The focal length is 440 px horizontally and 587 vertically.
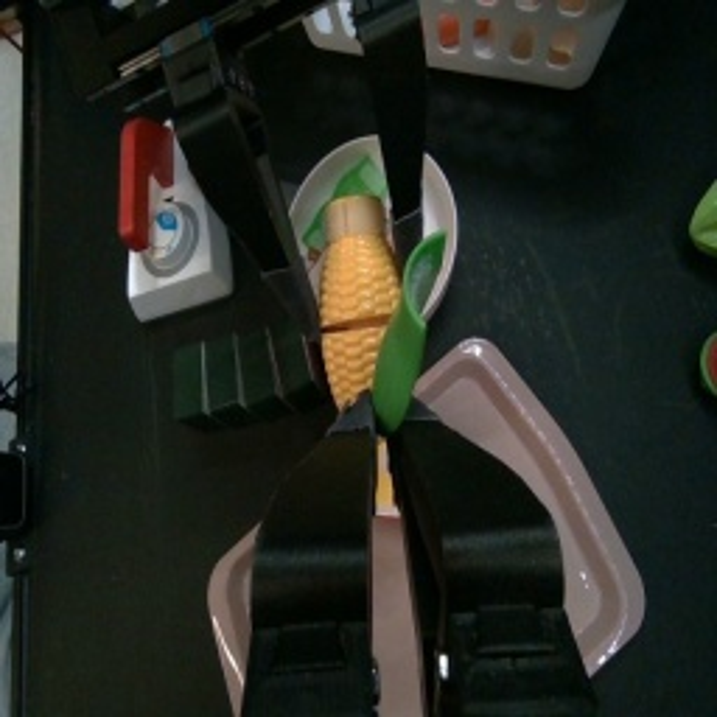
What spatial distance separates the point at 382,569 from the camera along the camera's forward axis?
0.32 metres

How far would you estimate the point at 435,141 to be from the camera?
1.235 ft

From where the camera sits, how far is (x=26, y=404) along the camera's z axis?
1.353 ft

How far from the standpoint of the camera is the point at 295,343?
1.073 ft

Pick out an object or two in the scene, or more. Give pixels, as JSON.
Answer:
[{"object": "red-and-white toy", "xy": [155, 211]}]

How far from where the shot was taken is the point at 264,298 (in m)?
0.39
